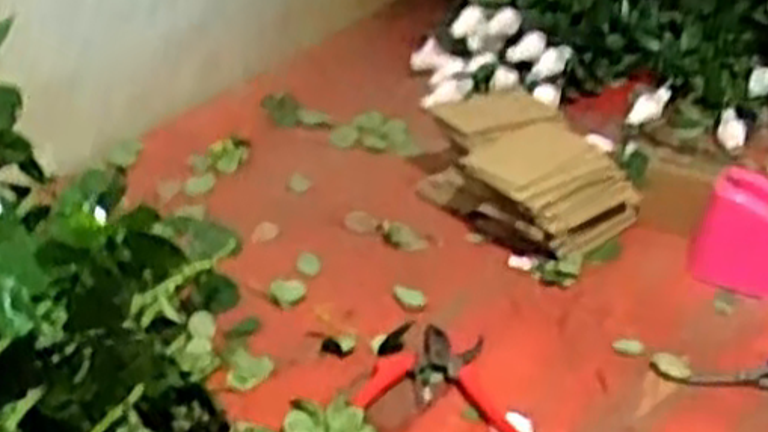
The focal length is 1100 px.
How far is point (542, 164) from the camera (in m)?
1.183
